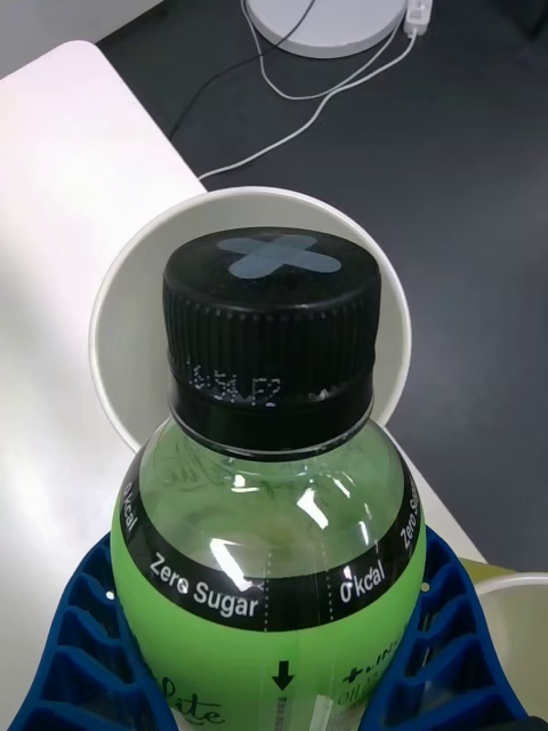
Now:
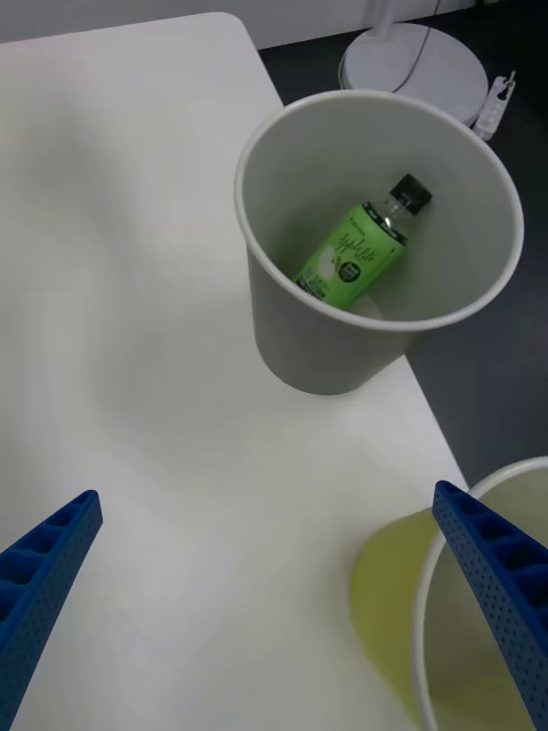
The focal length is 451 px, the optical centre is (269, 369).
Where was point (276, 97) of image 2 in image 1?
[156, 129]
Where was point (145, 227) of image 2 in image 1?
[62, 329]
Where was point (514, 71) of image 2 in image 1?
out of view
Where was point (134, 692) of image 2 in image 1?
out of view
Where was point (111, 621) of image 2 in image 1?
out of view
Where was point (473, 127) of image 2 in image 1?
[404, 23]
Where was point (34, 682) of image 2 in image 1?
out of view
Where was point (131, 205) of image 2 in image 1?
[42, 308]
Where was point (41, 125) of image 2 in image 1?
out of view
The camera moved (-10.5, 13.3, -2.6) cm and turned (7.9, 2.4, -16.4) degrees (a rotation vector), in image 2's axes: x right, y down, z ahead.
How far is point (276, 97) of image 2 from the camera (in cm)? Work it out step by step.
Same point in image 1: (156, 129)
Lens distortion: small
With the camera's turn undone = (156, 129) rotated by (-7.9, -2.4, 16.4) degrees = (204, 179)
Disparity in y = 179 − 97 = 82 px
Pixels from centre = 179 − 369 = -190 px
Depth = (focal length × move down − pixels from centre × move ahead) / disparity = (451 × 13.3 − (-190) × (-2.6)) / 82 = (5998.3 − 494) / 82 = 5504.3 / 82 = 67.1 cm
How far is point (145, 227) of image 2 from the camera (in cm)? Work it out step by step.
Same point in image 1: (62, 329)
Lens distortion: small
With the camera's turn undone = (62, 329) rotated by (-7.9, -2.4, 16.4) degrees = (53, 330)
Disparity in y = 330 − 227 = 103 px
Pixels from centre = 330 − 369 = -39 px
Depth = (focal length × move down − pixels from centre × move ahead) / disparity = (451 × 13.3 − (-39) × (-2.6)) / 103 = (5998.3 − 101.4) / 103 = 5896.9 / 103 = 57.3 cm
